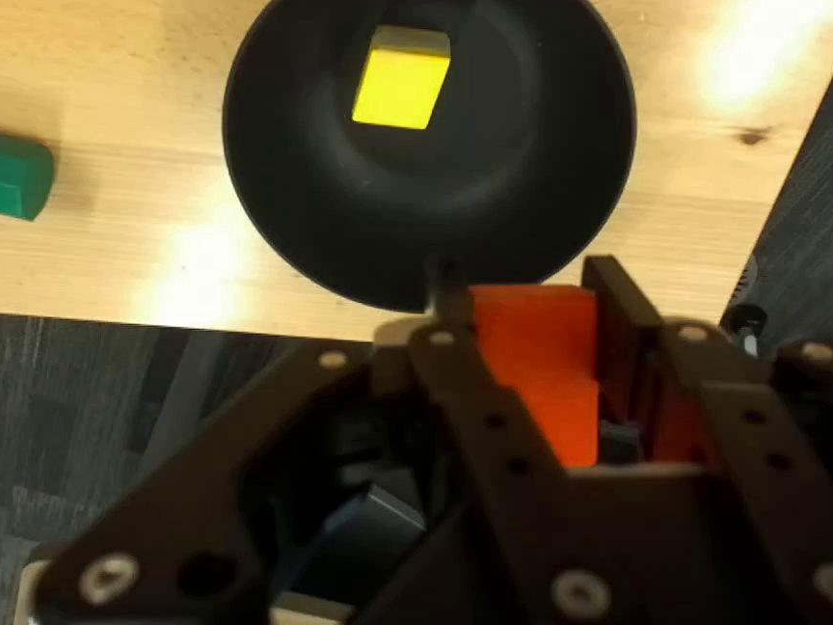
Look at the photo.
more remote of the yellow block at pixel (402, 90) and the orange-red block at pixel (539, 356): yellow block
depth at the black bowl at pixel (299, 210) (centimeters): 34
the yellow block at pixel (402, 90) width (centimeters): 3
